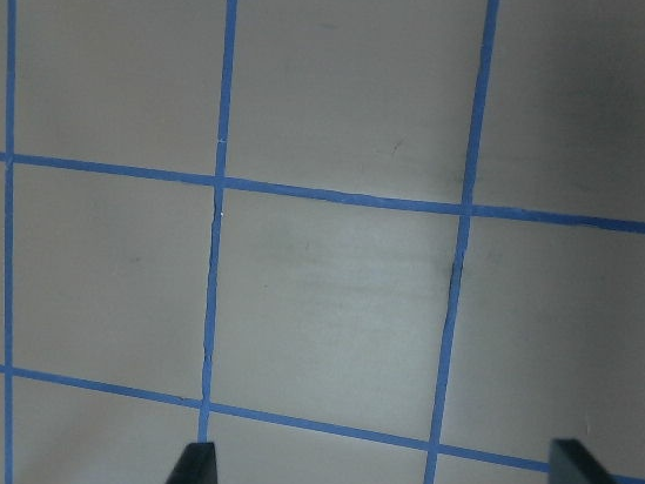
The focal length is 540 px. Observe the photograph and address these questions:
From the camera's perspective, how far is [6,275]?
61.0cm

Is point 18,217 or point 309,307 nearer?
point 309,307

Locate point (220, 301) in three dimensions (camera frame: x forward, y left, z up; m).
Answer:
(0.562, 0.105, -0.061)

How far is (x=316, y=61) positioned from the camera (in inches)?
20.21

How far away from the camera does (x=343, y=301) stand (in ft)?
1.755

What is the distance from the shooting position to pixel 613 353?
489 millimetres

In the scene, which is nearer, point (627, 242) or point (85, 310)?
point (627, 242)

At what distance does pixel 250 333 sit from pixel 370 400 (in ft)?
0.458

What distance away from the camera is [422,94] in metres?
0.497

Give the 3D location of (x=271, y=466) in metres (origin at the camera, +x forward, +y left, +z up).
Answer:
(0.573, 0.054, -0.239)

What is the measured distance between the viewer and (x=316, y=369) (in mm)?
549

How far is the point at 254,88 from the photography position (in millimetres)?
528

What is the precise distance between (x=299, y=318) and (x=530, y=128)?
0.927ft

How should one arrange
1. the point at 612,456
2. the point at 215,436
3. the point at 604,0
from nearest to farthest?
the point at 604,0 < the point at 612,456 < the point at 215,436

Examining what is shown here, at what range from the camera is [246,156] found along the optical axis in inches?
21.18

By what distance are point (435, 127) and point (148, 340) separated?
0.368 m

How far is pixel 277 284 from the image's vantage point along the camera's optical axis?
1.794 ft

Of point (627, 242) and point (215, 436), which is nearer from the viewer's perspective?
point (627, 242)

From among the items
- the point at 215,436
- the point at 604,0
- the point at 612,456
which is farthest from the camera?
the point at 215,436

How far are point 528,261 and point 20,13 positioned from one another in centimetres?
56.3

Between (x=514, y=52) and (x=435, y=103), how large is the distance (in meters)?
0.080

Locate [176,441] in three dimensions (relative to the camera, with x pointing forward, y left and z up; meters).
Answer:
(0.592, 0.159, -0.217)

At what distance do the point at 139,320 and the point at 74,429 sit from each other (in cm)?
15.7
